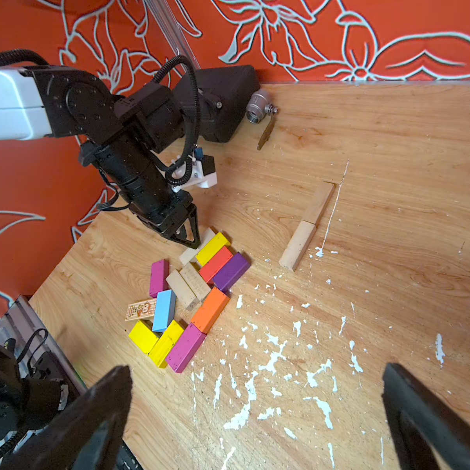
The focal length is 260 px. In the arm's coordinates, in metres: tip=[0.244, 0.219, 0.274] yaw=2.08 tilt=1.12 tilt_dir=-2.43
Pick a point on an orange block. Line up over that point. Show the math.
Orange block: pixel (204, 319)
Spot straight below the gripper: (346, 414)
Gap right in the picture ≈ -0.186 m
Gap up in the picture ≈ 0.112 m
Picture right, in the arm's axes = (cos(yaw), sin(yaw)) = (cos(2.08), sin(2.08)) = (-0.487, 0.873)
Picture up, in the arm's axes = (-sin(yaw), cos(yaw)) = (-0.873, -0.487)
Move = gap right × picture right + gap up × picture up = -0.186 × (-0.487, 0.873) + 0.112 × (-0.873, -0.487) = (-0.007, -0.217) m
New position = tip + move = (0.244, 0.219) + (-0.007, -0.217) = (0.237, 0.002) m
Distance to move = √((-0.007)² + (-0.217)²) = 0.217 m
Lined up already (within 0.02 m)? 0.217 ≥ 0.02, so no
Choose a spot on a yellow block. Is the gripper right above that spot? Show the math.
Yellow block: pixel (167, 340)
Spot straight below the gripper: (346, 414)
Gap right in the picture ≈ -0.246 m
Gap up in the picture ≈ 0.087 m
Picture right, in the arm's axes = (cos(yaw), sin(yaw)) = (cos(2.08), sin(2.08)) = (-0.487, 0.873)
Picture up, in the arm's axes = (-sin(yaw), cos(yaw)) = (-0.873, -0.487)
Move = gap right × picture right + gap up × picture up = -0.246 × (-0.487, 0.873) + 0.087 × (-0.873, -0.487) = (0.044, -0.257) m
New position = tip + move = (0.244, 0.219) + (0.044, -0.257) = (0.288, -0.038) m
Distance to move = √(0.044² + (-0.257)²) = 0.261 m
Lined up (within 0.02 m)? 0.261 ≥ 0.02, so no
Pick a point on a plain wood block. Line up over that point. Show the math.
Plain wood block: pixel (306, 229)
Spot straight below the gripper: (346, 414)
Gap right in the picture ≈ -0.020 m
Gap up in the picture ≈ 0.224 m
Picture right, in the arm's axes = (cos(yaw), sin(yaw)) = (cos(2.08), sin(2.08)) = (-0.487, 0.873)
Picture up, in the arm's axes = (-sin(yaw), cos(yaw)) = (-0.873, -0.487)
Move = gap right × picture right + gap up × picture up = -0.020 × (-0.487, 0.873) + 0.224 × (-0.873, -0.487) = (-0.186, -0.127) m
New position = tip + move = (0.244, 0.219) + (-0.186, -0.127) = (0.058, 0.092) m
Distance to move = √((-0.186)² + (-0.127)²) = 0.225 m
Lined up already (within 0.02 m)? 0.225 ≥ 0.02, so no
